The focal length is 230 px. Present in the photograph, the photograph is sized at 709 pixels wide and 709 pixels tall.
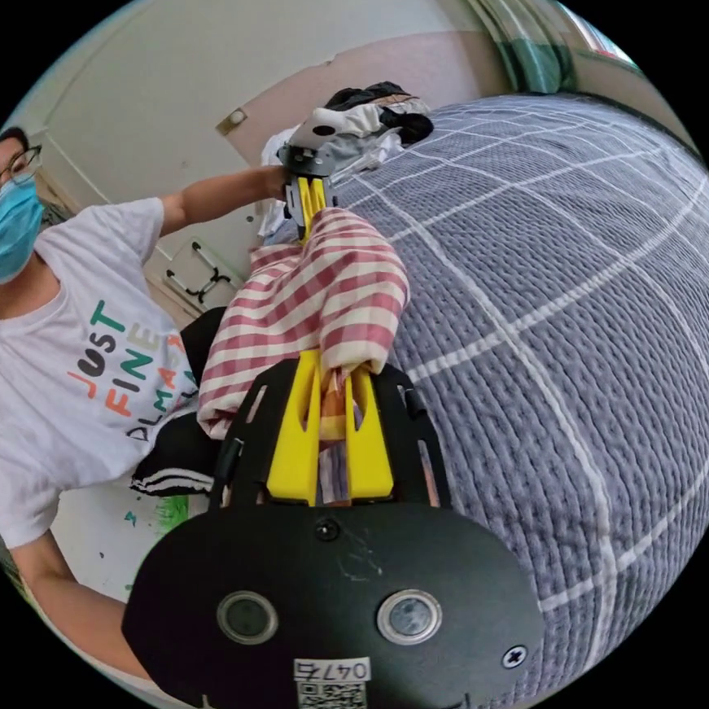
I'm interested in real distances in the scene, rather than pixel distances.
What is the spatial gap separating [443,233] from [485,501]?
9.70 inches

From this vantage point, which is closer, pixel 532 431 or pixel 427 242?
pixel 532 431

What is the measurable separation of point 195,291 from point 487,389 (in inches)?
69.12

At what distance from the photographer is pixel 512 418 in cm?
11.0

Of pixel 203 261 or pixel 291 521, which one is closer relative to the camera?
pixel 291 521

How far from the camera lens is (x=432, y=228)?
23.1 cm

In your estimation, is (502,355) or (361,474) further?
(502,355)

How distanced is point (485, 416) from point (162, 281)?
6.066ft

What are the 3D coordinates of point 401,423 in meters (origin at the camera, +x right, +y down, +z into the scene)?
(0.017, 0.025, 0.079)

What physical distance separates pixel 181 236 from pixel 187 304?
489 mm

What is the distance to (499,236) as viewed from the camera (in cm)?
18.2

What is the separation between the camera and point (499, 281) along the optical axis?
6.33 inches

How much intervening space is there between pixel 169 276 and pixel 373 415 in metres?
1.780

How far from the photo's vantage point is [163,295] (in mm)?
1234

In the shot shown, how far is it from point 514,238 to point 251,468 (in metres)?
0.261

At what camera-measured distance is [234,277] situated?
1393 mm

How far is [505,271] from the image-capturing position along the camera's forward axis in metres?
0.162

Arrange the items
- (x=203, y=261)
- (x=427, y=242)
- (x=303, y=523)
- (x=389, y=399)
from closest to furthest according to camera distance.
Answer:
(x=303, y=523) → (x=389, y=399) → (x=427, y=242) → (x=203, y=261)

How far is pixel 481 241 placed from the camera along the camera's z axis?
0.190 metres

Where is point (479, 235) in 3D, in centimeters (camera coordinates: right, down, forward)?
(12.8, -12.0, 19.4)

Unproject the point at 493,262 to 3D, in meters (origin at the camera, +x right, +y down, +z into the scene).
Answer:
(0.124, -0.081, 0.172)

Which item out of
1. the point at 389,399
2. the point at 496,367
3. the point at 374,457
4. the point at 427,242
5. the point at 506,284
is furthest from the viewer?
the point at 427,242

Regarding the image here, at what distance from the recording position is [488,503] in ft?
0.305
